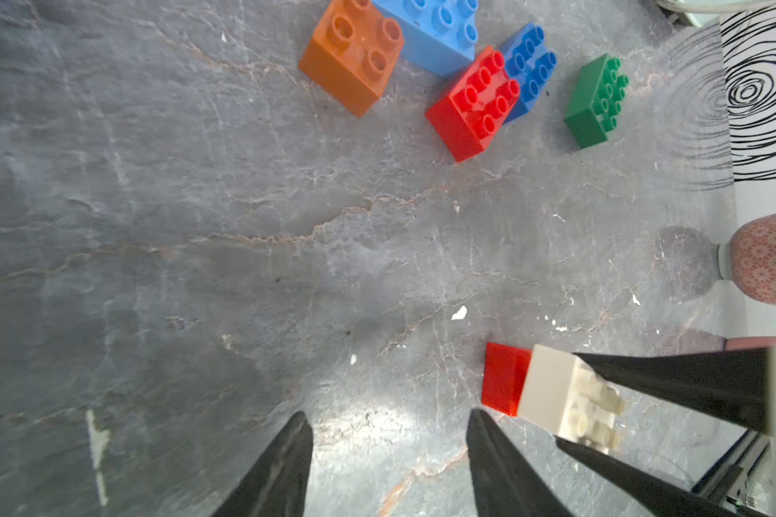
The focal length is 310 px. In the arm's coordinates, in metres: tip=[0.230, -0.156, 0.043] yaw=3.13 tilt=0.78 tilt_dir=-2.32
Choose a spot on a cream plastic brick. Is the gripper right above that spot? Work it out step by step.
Cream plastic brick: pixel (569, 401)
Going straight down, the gripper lands at: (339, 386)
Error right in the picture ≈ 0.081 m
Error up in the picture ≈ -0.007 m
Picture right, in the arm's axes = (cos(yaw), sin(yaw)) = (cos(3.13), sin(3.13)) = (-1.000, 0.012)
Picture up, in the arm's axes = (-sin(yaw), cos(yaw)) = (-0.012, -1.000)
Move = error right × picture right + error up × picture up = 0.081 × (-1.000, 0.012) + (-0.007) × (-0.012, -1.000) = (-0.081, 0.008) m
Target = tip + move = (0.230, -0.156) + (-0.081, 0.008) = (0.149, -0.148) m
Length of the move = √((-0.081)² + 0.008²) = 0.081 m
Lined up (within 0.02 m)? 0.081 ≥ 0.02, so no
